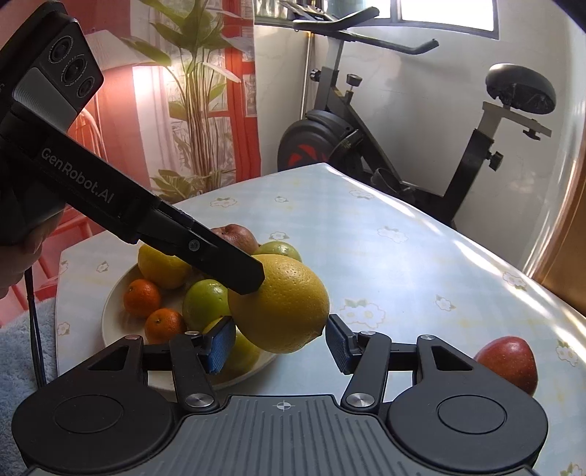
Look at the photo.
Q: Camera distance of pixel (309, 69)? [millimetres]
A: Pixel (309, 69) sits about 1127 mm away.
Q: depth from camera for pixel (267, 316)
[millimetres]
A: Pixel (267, 316) sits about 123 mm away.
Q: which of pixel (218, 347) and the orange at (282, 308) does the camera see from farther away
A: The orange at (282, 308), I'd say.
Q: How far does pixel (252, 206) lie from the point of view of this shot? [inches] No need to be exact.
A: 17 in, roughly.
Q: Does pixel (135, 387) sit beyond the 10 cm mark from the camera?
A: no
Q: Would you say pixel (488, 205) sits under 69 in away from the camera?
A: yes
